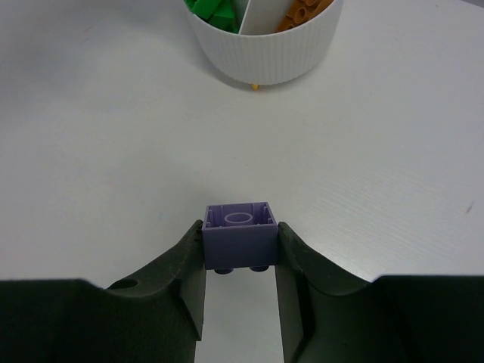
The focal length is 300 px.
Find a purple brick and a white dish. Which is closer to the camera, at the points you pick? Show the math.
Purple brick: at (240, 234), depth ≈ 12.4 cm
White dish: at (265, 53), depth ≈ 25.2 cm
Comparison: 12.4 < 25.2
Answer: purple brick
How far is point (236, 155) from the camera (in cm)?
31.0
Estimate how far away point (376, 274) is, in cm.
26.7
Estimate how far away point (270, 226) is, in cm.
12.6
